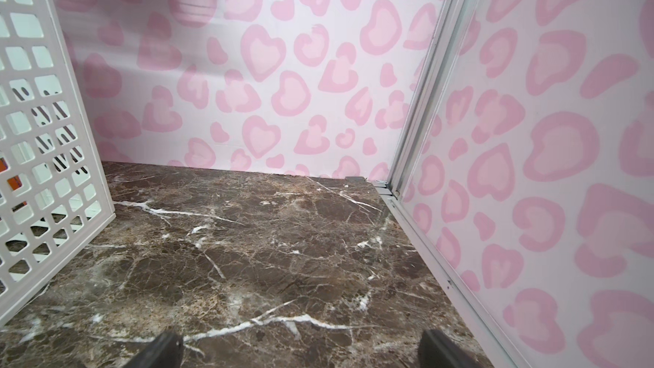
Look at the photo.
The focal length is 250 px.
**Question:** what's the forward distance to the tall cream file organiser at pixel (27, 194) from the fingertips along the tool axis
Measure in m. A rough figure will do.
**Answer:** 0.13 m

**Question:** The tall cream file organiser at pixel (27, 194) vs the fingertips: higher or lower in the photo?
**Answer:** higher

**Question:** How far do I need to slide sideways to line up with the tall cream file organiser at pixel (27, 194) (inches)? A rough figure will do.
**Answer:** 9 in to the left

